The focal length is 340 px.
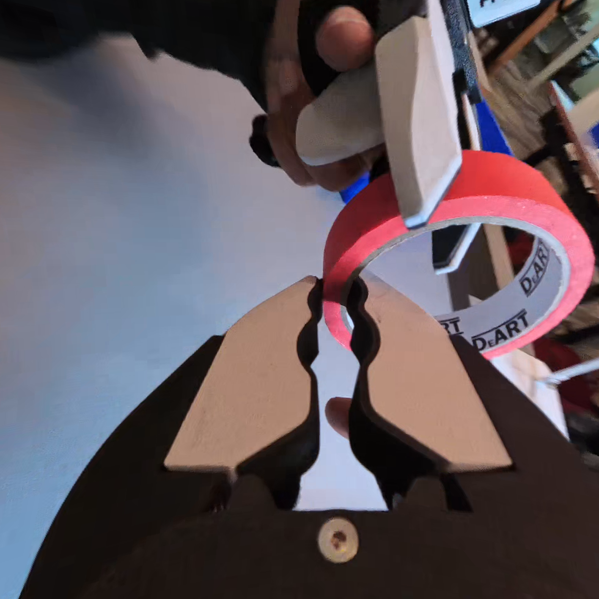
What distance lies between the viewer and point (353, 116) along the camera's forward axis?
11.0 centimetres

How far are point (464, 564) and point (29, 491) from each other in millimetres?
209

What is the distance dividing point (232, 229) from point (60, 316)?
0.14 meters

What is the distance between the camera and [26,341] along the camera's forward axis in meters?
0.20

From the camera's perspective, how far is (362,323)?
10.1cm

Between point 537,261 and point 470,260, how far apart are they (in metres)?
0.41

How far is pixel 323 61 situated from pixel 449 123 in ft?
0.20

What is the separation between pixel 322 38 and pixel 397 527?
0.14 m

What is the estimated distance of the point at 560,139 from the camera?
1.70 meters

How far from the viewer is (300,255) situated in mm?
324

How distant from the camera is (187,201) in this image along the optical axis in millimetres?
285

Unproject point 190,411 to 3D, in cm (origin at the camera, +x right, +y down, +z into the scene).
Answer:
(-2.3, 2.4, 7.7)

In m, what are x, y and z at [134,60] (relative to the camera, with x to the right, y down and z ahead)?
(-0.138, -0.205, 0.312)

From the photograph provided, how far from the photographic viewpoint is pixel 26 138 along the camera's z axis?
0.24 metres

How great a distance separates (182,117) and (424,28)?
27.7 centimetres

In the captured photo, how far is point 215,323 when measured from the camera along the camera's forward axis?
0.26 metres

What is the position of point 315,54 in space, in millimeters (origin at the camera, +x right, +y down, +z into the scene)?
(7, -90, 125)

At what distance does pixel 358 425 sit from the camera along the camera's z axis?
7.5 cm
